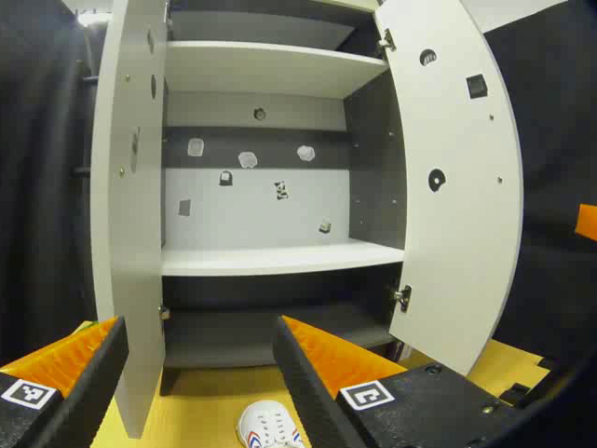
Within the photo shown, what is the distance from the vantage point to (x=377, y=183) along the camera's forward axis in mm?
658

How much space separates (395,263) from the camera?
0.588 meters

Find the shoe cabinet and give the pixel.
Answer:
(260, 158)

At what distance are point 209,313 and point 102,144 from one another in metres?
0.580

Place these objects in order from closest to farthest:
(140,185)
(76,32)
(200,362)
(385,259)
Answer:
(140,185) < (200,362) < (385,259) < (76,32)

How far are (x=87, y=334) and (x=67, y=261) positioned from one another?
2.910ft

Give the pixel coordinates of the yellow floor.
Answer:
(184, 447)

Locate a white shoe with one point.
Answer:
[272, 439]

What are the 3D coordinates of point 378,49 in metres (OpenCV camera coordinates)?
(0.215, -0.416, 0.545)

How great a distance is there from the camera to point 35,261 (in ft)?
1.904

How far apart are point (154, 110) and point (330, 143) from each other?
52.7cm

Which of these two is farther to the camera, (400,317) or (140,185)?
(400,317)

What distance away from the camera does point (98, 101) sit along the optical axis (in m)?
0.159

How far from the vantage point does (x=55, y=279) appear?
2.167ft

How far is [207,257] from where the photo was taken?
52.0 centimetres

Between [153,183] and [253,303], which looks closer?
[153,183]

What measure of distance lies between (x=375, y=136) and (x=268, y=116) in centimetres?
27.4

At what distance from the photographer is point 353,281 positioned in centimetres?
76.6

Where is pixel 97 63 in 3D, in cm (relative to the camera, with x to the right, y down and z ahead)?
(-70.5, -68.3, 76.1)

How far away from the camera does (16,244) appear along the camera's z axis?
1.628 feet
